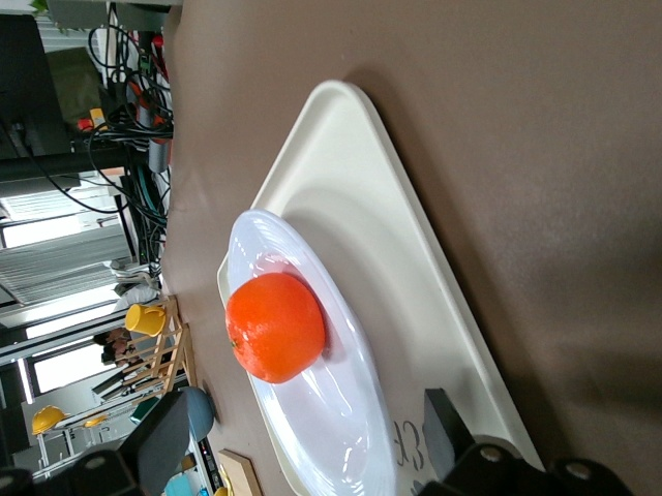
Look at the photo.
estimated 3D distance, the point at (314, 37) to the point at (443, 204): 126 mm.
estimated 3D distance, the point at (484, 59) to the point at (530, 231): 62 mm.
estimated 3D distance, the point at (68, 150) to the point at (117, 452): 871 mm.
depth difference (the point at (68, 150) farther than the point at (484, 59)): 659 mm.
the point at (117, 452) distance from viewpoint: 111 mm.
